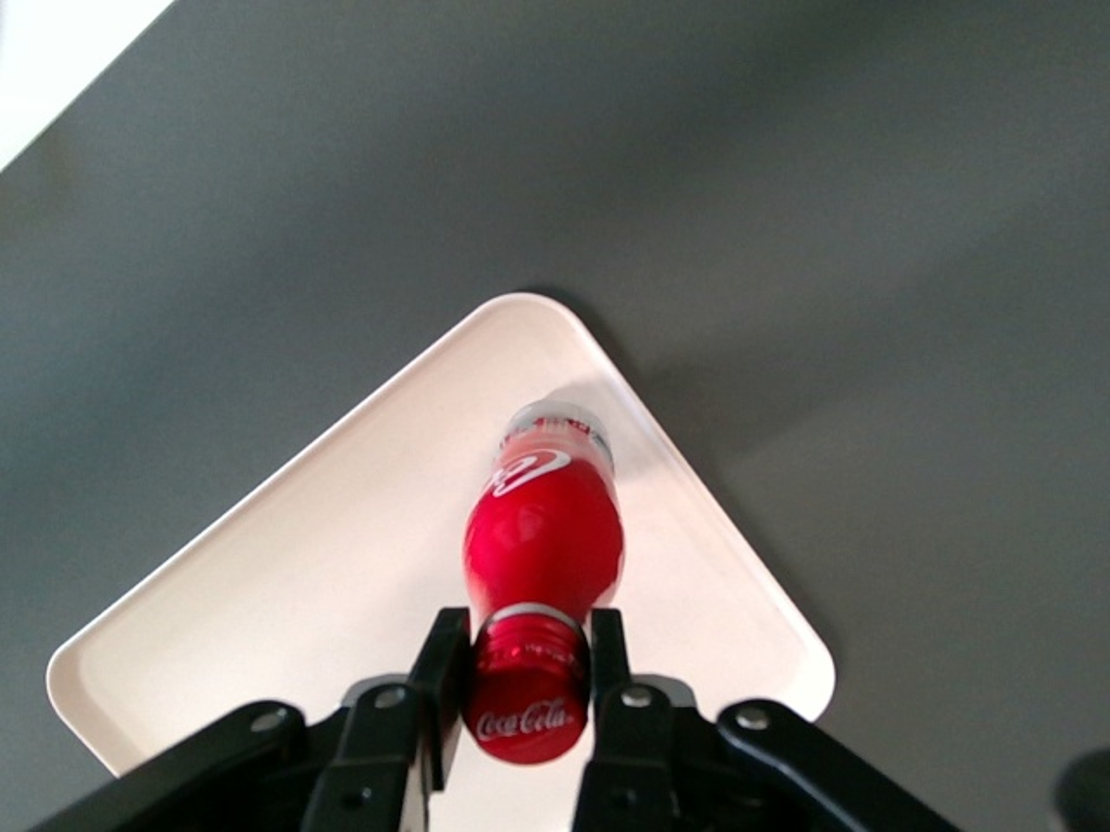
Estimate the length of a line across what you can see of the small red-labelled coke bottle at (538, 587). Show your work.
Physical size ~ 3.9 cm
Edges: (463, 570), (603, 603)
Size in pixels = sqrt((603 - 463)**2 + (603 - 570)**2) = 144 px
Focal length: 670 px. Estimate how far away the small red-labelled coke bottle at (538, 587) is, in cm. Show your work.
Depth = focal length * physical size / size in pixels = 670 * 3.9 / 144 = 18.1 cm
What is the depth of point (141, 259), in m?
0.318
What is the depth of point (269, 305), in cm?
31.7
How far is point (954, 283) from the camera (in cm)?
28.9
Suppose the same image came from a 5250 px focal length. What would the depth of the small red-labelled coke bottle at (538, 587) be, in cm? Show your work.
Depth = focal length * physical size / size in pixels = 5250 * 3.9 / 144 = 142.2 cm
